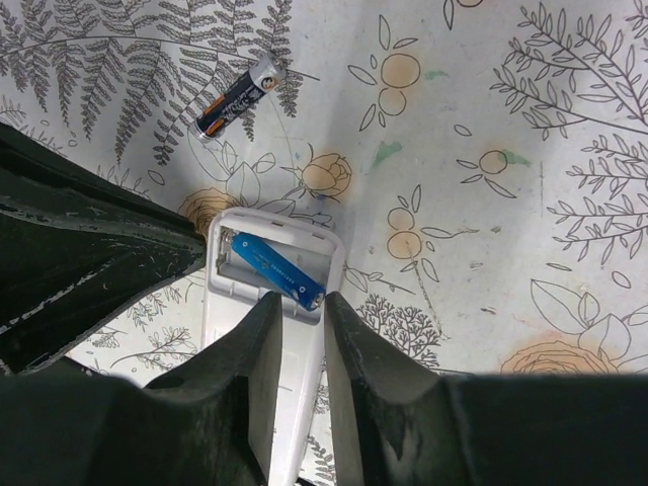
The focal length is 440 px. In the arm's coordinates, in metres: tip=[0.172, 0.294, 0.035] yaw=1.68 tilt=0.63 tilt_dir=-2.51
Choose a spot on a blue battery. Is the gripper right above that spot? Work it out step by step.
Blue battery: pixel (260, 255)
Where the gripper would land: (314, 287)
Error right in the picture ≈ -0.021 m
Error up in the picture ≈ 0.009 m
Picture right, in the arm's axes = (cos(yaw), sin(yaw)) = (cos(1.68), sin(1.68)) = (-0.109, 0.994)
Picture up, in the arm's axes = (-sin(yaw), cos(yaw)) = (-0.994, -0.109)
Move = error right * picture right + error up * picture up = -0.021 * (-0.109, 0.994) + 0.009 * (-0.994, -0.109) = (-0.007, -0.022) m
Target = tip + move = (0.172, 0.294) + (-0.007, -0.022) = (0.165, 0.272) m
Length of the move = sqrt((-0.007)^2 + (-0.022)^2) = 0.023 m
Lined up (within 0.02 m)? 0.023 >= 0.02, so no
